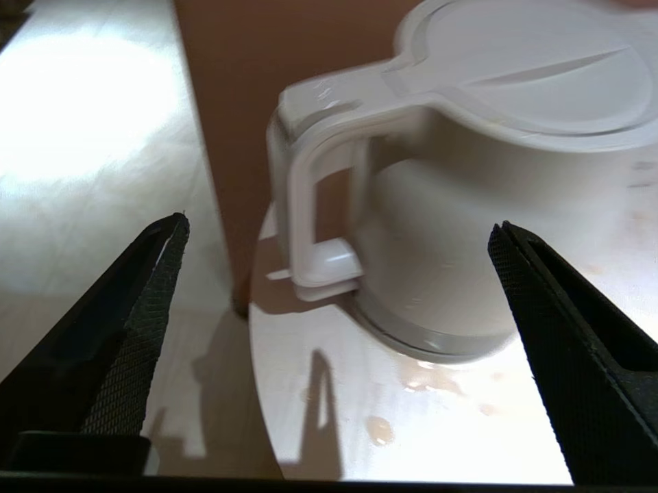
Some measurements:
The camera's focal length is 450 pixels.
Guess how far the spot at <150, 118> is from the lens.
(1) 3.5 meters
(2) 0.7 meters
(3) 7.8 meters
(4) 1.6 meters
(4) 1.6 meters
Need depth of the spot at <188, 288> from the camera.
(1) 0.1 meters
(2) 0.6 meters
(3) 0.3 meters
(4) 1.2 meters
(4) 1.2 meters
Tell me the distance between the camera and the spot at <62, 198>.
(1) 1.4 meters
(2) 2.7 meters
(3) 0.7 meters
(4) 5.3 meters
(1) 1.4 meters
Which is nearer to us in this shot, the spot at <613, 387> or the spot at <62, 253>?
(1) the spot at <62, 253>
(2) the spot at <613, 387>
(2) the spot at <613, 387>
